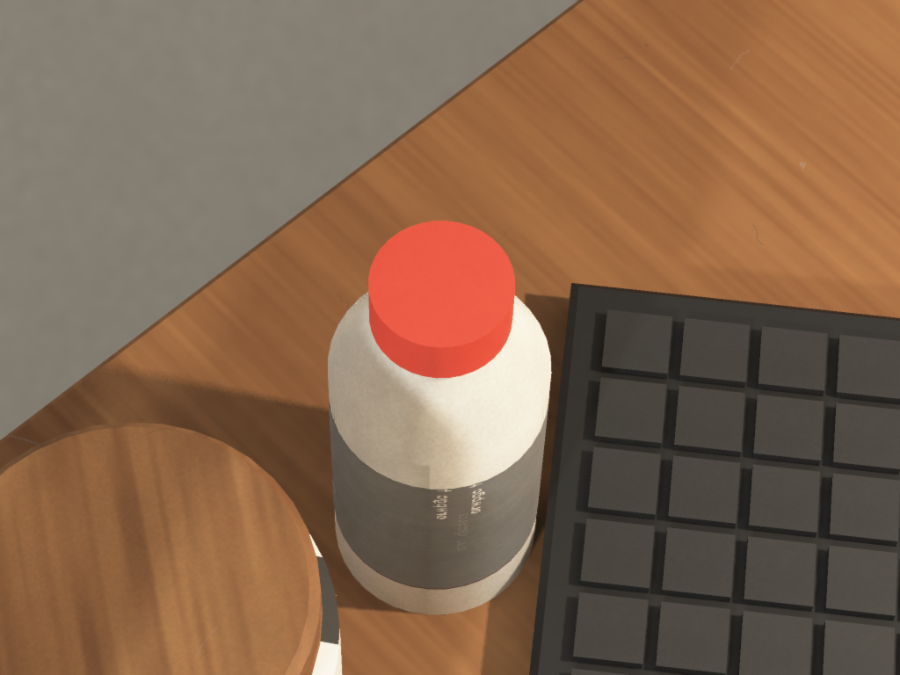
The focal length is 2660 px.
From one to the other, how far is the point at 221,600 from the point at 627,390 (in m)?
0.180

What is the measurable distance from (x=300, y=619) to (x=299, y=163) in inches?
41.24

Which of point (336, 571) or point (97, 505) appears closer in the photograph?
point (97, 505)

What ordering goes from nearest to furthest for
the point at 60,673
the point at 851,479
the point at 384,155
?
the point at 60,673, the point at 851,479, the point at 384,155

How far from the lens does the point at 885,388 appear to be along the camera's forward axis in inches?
25.29

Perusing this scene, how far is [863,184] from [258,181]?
852 mm

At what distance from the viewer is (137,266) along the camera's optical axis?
148.5 cm

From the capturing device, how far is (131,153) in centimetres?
152.1

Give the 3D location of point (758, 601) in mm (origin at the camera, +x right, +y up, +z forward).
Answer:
(72, -61, 615)

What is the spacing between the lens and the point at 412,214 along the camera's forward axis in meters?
0.684

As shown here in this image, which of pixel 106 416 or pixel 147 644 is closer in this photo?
pixel 147 644

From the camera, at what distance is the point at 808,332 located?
0.650 m

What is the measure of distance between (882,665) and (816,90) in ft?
0.562

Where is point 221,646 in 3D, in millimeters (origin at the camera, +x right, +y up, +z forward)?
(-42, -56, 482)

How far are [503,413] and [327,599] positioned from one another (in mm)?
71

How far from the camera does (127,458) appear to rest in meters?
0.500

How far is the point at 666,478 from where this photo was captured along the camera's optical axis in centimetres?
63.3

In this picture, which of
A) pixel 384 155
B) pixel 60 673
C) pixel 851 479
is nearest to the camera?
pixel 60 673

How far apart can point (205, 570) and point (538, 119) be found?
243 mm

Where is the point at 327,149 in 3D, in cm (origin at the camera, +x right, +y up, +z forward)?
(-7.0, 10.8, 152.5)

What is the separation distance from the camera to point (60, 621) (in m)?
0.484

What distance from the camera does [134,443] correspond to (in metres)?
0.502
